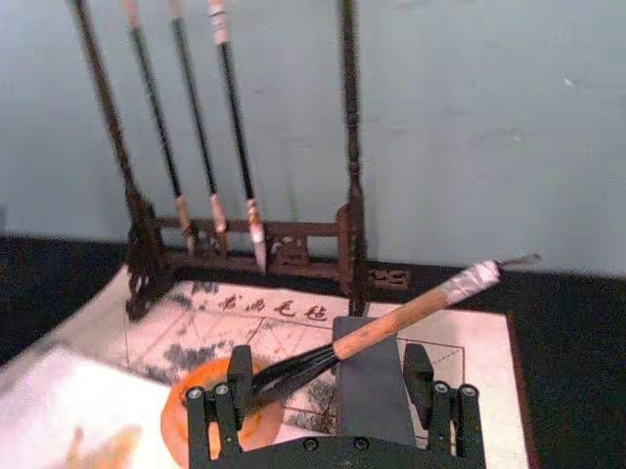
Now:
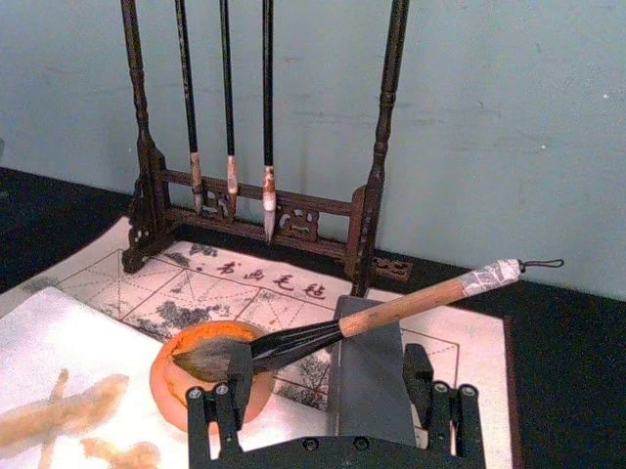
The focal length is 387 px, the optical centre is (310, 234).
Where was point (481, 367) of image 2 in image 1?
[487, 368]
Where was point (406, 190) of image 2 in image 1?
[392, 199]
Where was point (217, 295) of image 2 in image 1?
[221, 331]
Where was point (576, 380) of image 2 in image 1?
[585, 367]
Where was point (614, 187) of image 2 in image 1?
[594, 167]
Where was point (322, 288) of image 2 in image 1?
[323, 309]
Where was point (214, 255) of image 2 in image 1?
[215, 291]
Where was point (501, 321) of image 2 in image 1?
[504, 318]
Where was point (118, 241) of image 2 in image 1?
[120, 292]
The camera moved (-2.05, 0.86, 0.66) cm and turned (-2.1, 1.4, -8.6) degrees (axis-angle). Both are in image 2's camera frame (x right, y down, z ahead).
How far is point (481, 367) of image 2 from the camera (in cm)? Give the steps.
Same point in image 1: (487, 368)
Lens distortion: small
Corrected for the turn = (487, 368) rotated by (2.1, -1.4, 8.6) degrees = (453, 375)
Disparity in x = 453 - 481 = -28 px
Pixels from centre = 453 - 310 = 143 px
Depth = (focal length * move right - pixels from centre * move ahead) / disparity = (387 * (-2.05) - 143 * 0.66) / (-28) = (-793.35 - 94.38) / (-28) = -887.73 / (-28) = 31.7 cm
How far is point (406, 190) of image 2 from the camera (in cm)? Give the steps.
Same point in image 1: (392, 199)
Lens distortion: small
Corrected for the turn = (392, 199) rotated by (2.1, -1.4, 8.6) degrees = (388, 197)
Disparity in x = 388 - 406 = -18 px
Pixels from centre = 388 - 310 = 78 px
Depth = (focal length * move right - pixels from centre * move ahead) / disparity = (387 * (-2.05) - 78 * 0.66) / (-18) = (-793.35 - 51.48) / (-18) = -844.83 / (-18) = 46.9 cm
